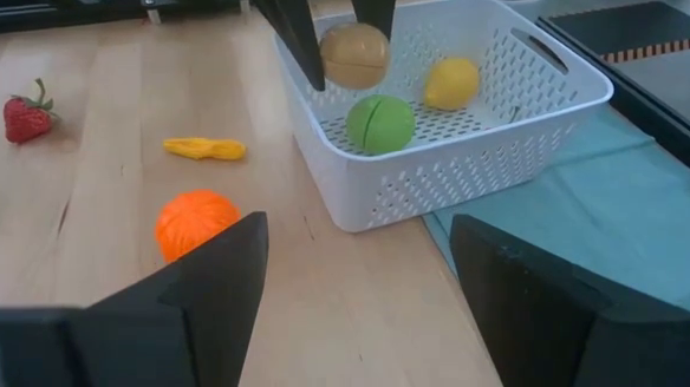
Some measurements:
how far ahead along the gripper direction is the orange fruit near (194, 222)
Reply in plain English. Answer: Around 10.6 cm forward.
how far forward along the gripper's pointing direction is the basket near (456, 163) relative to the finger tips
Reply in plain English. Answer: 11.8 cm in the pointing direction.
So if I just push forward from here, do I pass within 3 cm of the basket near (456, 163)? Answer: Nope.
Is the orange fruit near (194, 222) positioned to the left or right of the gripper in this frame? Reply in plain English. Answer: Left, as far as I can tell.
